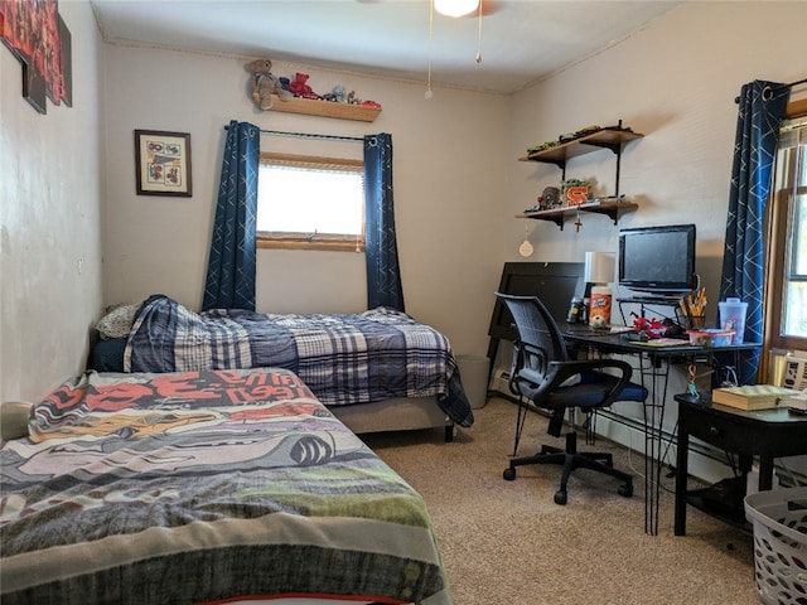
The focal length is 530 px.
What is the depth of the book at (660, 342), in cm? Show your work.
Opposite edges: (631, 342), (689, 342)
Physical span ~ 25.6 cm
Apparent span = 689 - 631 = 58 px
Depth = focal length * physical span / apparent span = 530 * 25.6 / 58 = 233.9 cm
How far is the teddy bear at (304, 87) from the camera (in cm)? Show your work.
Opposite edges: (296, 72), (318, 98)
Physical span ~ 25.0 cm
Apparent span = sqrt((318 - 296)**2 + (98 - 72)**2) = 34 px
Depth = focal length * physical span / apparent span = 530 * 25.0 / 34 = 389.7 cm
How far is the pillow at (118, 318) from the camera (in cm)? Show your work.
Opposite edges: (99, 336), (142, 303)
Physical span ~ 29.5 cm
Apparent span = sqrt((142 - 99)**2 + (336 - 303)**2) = 54 px
Depth = focal length * physical span / apparent span = 530 * 29.5 / 54 = 289.5 cm
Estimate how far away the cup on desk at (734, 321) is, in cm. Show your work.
Opposite edges: (739, 298), (733, 344)
Physical span ~ 20.7 cm
Apparent span = sqrt((739 - 733)**2 + (344 - 298)**2) = 46 px
Depth = focal length * physical span / apparent span = 530 * 20.7 / 46 = 238.5 cm
